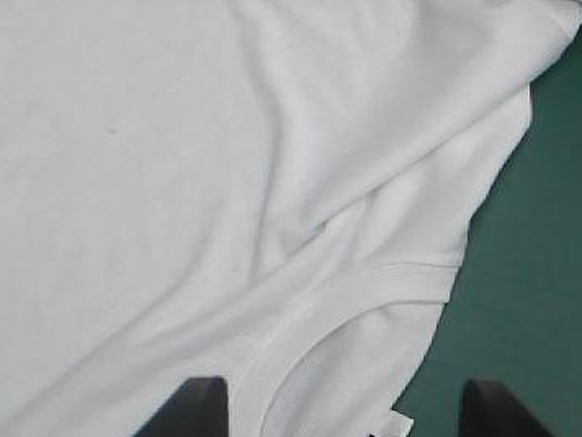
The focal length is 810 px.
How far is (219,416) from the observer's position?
0.363 ft

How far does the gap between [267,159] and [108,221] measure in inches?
3.58

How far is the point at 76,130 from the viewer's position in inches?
18.10

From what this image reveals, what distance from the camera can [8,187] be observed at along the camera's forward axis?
1.485 feet

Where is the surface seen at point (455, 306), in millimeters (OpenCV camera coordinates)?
(83, 44, 402)

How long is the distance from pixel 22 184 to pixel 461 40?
0.252 metres

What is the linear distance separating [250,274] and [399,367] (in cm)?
9.0

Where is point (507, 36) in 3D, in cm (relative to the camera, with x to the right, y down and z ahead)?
(11.5, -9.7, 42.7)

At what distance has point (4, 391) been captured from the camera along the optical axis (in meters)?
0.414

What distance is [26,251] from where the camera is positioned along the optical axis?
438 mm

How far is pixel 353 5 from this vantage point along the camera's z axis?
0.466 meters

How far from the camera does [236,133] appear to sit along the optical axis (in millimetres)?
447

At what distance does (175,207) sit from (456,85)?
163 mm

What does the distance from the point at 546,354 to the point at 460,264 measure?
2.38 inches

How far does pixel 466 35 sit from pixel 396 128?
65 mm

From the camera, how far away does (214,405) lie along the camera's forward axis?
0.356 ft

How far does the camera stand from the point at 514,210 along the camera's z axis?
0.416 metres

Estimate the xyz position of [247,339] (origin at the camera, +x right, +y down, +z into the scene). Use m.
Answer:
(-0.022, 0.061, 0.406)
